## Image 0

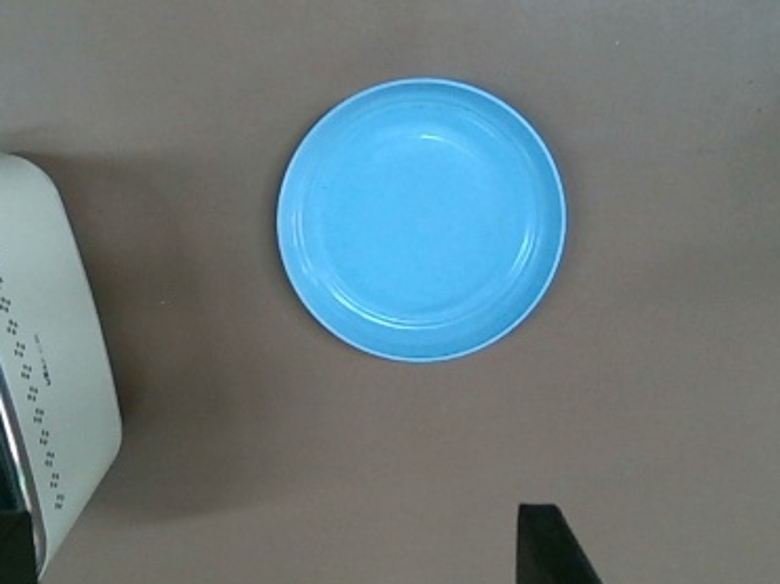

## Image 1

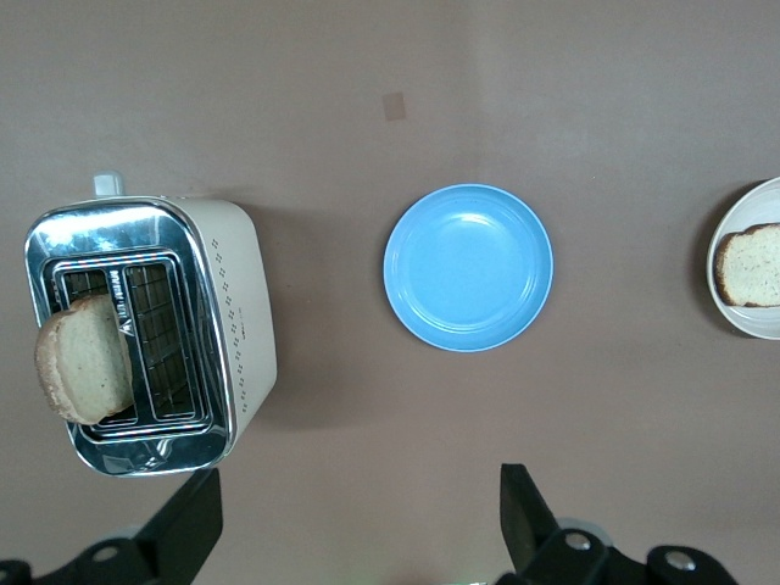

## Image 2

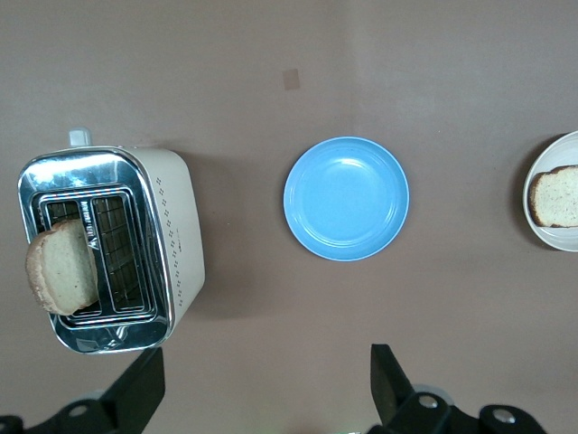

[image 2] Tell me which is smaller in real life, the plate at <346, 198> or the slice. the slice
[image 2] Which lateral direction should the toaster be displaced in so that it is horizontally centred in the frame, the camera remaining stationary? right
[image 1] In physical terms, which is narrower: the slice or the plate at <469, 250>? the slice
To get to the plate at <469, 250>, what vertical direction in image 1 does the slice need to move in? up
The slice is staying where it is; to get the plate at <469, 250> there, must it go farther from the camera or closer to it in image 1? closer
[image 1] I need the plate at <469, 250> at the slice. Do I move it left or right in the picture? left
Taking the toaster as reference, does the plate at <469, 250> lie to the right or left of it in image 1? right
